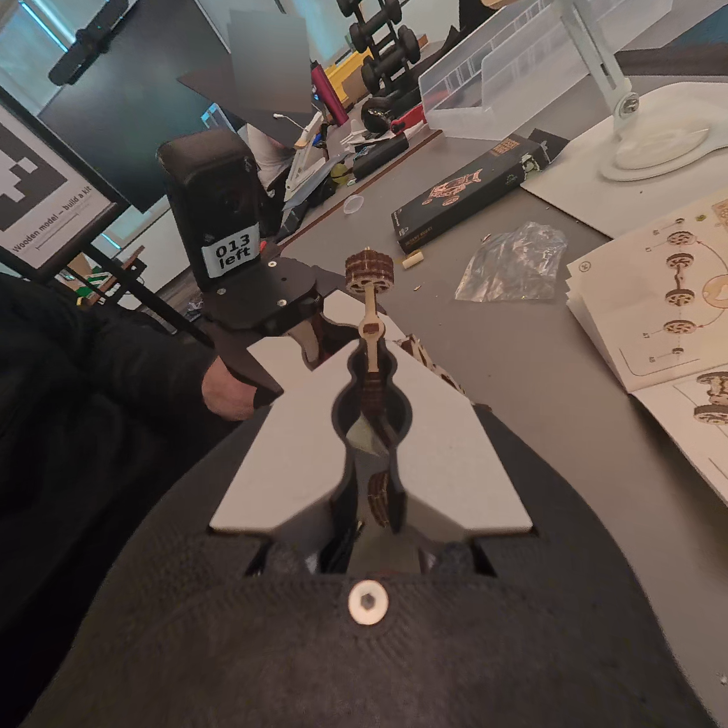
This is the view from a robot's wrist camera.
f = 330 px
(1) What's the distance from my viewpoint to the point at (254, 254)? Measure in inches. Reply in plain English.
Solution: The point at (254, 254) is at a depth of 9.1 inches.
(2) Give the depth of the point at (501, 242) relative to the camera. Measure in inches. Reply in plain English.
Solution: The scene depth at the point at (501, 242) is 12.0 inches.
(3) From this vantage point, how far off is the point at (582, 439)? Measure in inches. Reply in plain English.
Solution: The depth of the point at (582, 439) is 7.3 inches.
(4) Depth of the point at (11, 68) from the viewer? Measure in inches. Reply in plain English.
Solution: The depth of the point at (11, 68) is 152.0 inches.
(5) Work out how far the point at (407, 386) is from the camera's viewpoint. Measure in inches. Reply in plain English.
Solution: In this image, the depth of the point at (407, 386) is roughly 4.0 inches.
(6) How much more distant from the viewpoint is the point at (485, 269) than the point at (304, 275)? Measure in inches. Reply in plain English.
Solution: How much farther the point at (485, 269) is than the point at (304, 275) from the camera: 3.5 inches.
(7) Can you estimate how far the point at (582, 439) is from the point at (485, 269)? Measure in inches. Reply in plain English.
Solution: distance from the point at (485, 269) to the point at (582, 439) is roughly 7.3 inches
